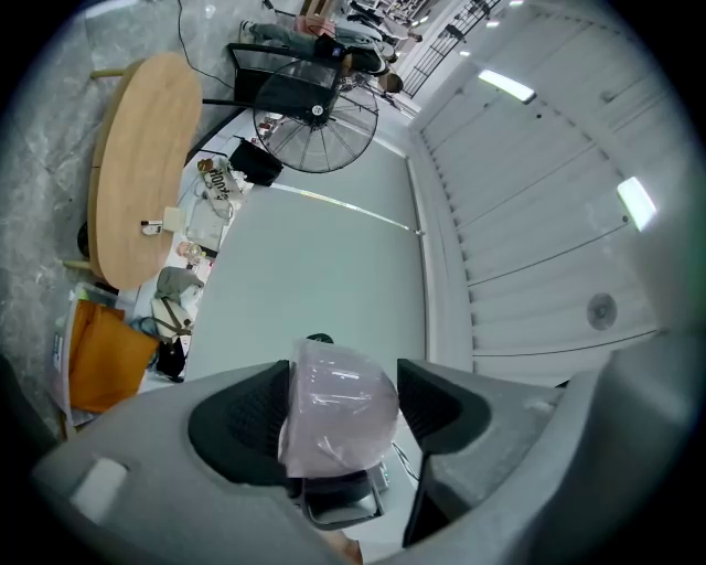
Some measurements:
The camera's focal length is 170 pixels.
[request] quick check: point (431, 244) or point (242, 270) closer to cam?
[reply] Point (242, 270)
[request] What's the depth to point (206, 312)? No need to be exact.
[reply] 96 centimetres
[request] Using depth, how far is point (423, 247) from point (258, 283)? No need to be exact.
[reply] 189 centimetres
